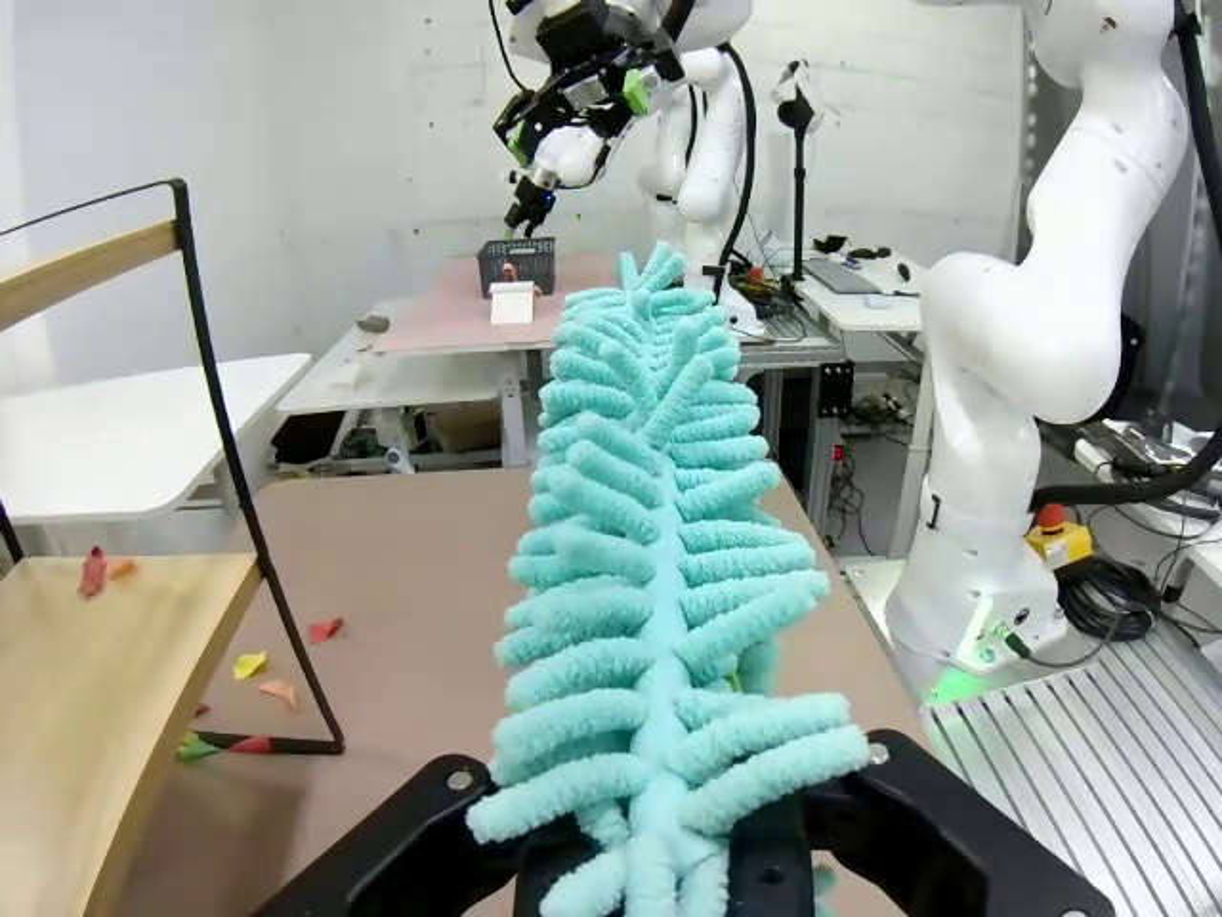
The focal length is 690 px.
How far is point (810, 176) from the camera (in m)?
2.897
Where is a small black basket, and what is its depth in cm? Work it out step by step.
Location: (518, 262)
Opposite edges: (478, 268), (554, 265)
Size in pixels = sqrt((554 - 478)^2 + (268 - 265)^2) = 76 px
Physical size ≈ 20.4 cm
Depth = focal length * physical size / size in pixels = 690 * 20.4 / 76 = 185.2 cm
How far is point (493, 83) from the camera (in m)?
2.684
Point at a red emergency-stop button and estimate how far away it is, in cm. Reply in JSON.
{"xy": [1049, 522], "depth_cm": 71.2}
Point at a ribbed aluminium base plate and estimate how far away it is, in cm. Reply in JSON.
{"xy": [1129, 765], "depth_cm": 49.3}
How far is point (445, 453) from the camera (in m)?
2.472
